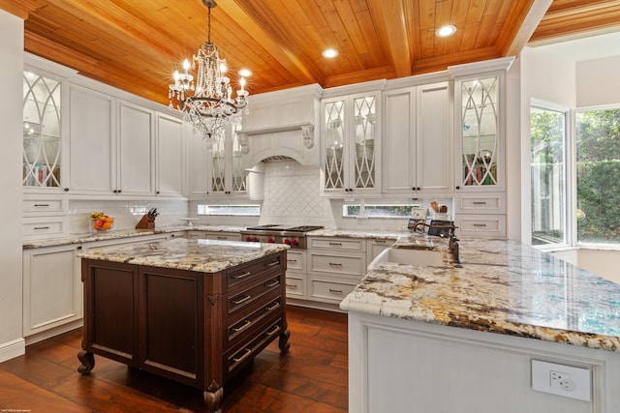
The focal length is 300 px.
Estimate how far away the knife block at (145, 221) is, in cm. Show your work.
Edge pixels: (135, 226), (154, 226)
True size ≈ 26.4 cm
Size in pixels = 154 - 135 = 19 px
Distance = focal length × true size / size in pixels = 300 × 26.4 / 19 = 416.8 cm
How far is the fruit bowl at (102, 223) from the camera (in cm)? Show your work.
Edge pixels: (90, 220), (114, 220)
True size ≈ 27.1 cm
Size in pixels = 114 - 90 = 24 px
Distance = focal length × true size / size in pixels = 300 × 27.1 / 24 = 338.8 cm
